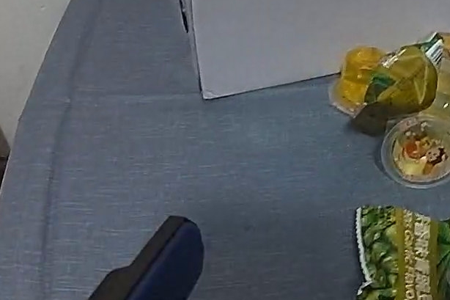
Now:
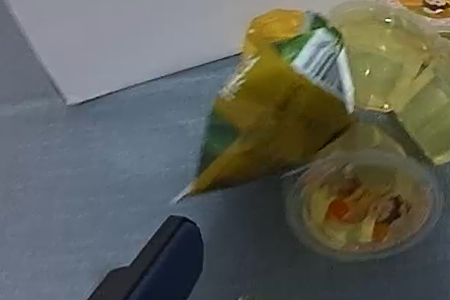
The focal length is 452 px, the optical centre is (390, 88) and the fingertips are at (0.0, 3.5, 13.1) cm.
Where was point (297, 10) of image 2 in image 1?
[376, 48]
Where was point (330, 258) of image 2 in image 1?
[403, 189]
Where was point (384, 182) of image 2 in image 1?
[438, 137]
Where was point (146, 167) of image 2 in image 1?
[274, 144]
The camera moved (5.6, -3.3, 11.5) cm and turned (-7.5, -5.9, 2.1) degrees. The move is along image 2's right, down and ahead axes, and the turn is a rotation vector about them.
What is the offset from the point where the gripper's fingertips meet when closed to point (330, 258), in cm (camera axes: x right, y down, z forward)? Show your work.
Same point in image 1: (403, 189)
Lens distortion: large, but it has little effect on this depth
With the camera's turn undone = (403, 189) rotated by (7.5, 5.9, -2.1) degrees = (452, 127)
Parallax in y = 127 − 258 = -131 px
Pixels from centre = 127 − 88 = 39 px
Depth = (focal length × move down − pixels from centre × move ahead) ÷ parallax = (452 × (-3.3) − 39 × 11.5) ÷ (-131) = (-1491.6 − 448.5) ÷ (-131) = -1940.1 ÷ (-131) = 14.8 cm
Right of the camera ≈ -2.1 cm
Down from the camera ≈ 5.9 cm
From the fingertips = (right, down, depth) − fingertips = (-2.1, 5.9, 14.8) − (0.0, 3.5, 13.1) = (-2.1, 2.4, 1.7) cm
Would closing now pinch that exact spot? no
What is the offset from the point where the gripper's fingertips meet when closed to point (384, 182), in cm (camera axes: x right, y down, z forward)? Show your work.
Same point in image 1: (438, 137)
Lens distortion: small
With the camera's turn undone = (438, 137) rotated by (7.5, 5.9, -2.1) degrees = (486, 75)
Parallax in y = 75 − 182 = -107 px
Pixels from centre = 75 − 88 = -13 px
Depth = (focal length × move down − pixels from centre × move ahead) ÷ parallax = (452 × (-3.3) − (-13) × 11.5) ÷ (-107) = (-1491.6 − (-149.5)) ÷ (-107) = -1342.1 ÷ (-107) = 12.5 cm
Right of the camera = (x − centre x) × depth ÷ focal length = (384 − 390) × 12.5 ÷ 452 = -0.2 cm
Down from the camera = (y − centre y) × depth ÷ focal length = (182 − 88) × 12.5 ÷ 452 = 2.6 cm
From the fingertips = (right, down, depth) − fingertips = (-0.2, 2.6, 12.5) − (0.0, 3.5, 13.1) = (-0.2, -0.9, -0.6) cm
Would closing now pinch that exact spot? yes
